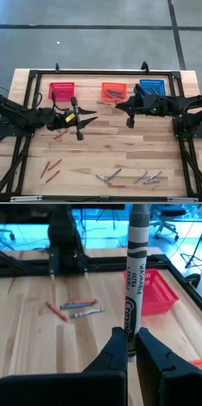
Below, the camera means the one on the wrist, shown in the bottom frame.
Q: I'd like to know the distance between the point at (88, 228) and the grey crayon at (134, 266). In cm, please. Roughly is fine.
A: ~333 centimeters
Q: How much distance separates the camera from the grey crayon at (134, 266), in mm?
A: ~78 millimeters
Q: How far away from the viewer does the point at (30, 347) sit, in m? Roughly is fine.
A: ~0.41 meters
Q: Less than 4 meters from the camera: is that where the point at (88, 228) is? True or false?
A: true
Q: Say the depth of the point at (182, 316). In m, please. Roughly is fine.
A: ~0.49 meters
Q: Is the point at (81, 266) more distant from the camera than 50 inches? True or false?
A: false
